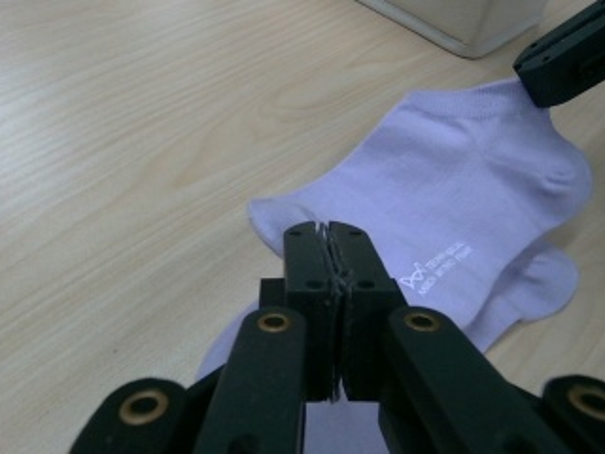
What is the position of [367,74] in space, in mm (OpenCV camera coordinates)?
(45, -106, 288)

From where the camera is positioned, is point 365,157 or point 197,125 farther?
point 197,125

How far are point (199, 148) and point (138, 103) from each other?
0.185ft

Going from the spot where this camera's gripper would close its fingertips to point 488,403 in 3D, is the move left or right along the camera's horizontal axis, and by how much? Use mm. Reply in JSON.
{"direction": "right", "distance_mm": 18}

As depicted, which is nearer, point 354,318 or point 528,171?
point 354,318

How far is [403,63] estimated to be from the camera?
30.0 cm

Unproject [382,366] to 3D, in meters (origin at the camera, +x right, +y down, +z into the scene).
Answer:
(0.015, 0.026, 0.076)

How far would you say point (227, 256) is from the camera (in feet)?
0.630

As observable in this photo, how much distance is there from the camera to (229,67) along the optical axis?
280 millimetres

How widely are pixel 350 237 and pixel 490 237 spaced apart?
11.9 centimetres

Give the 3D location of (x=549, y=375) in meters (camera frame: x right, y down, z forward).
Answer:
(0.103, 0.062, 0.173)

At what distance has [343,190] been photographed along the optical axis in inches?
8.18

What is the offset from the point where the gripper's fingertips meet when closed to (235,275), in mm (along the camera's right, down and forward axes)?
(-37, 14, 73)

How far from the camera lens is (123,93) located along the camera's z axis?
0.255 meters

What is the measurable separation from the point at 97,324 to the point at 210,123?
0.432 ft

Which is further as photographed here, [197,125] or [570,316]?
[197,125]

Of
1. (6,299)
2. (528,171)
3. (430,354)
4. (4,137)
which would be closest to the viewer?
(430,354)

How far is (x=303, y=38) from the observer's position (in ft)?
1.011

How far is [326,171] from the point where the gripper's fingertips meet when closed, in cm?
12.2

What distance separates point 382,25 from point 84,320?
30.0 centimetres

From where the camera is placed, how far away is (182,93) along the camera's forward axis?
25.9 centimetres

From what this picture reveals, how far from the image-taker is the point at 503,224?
191 millimetres

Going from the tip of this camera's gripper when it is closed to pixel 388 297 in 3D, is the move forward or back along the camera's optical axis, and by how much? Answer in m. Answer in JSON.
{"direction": "back", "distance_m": 0.037}

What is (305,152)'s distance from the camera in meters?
0.238

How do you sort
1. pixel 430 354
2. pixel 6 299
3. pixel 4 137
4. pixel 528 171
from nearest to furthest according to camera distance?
pixel 430 354 < pixel 6 299 < pixel 528 171 < pixel 4 137

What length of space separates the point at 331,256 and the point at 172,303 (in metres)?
0.108

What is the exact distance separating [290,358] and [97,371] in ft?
0.421
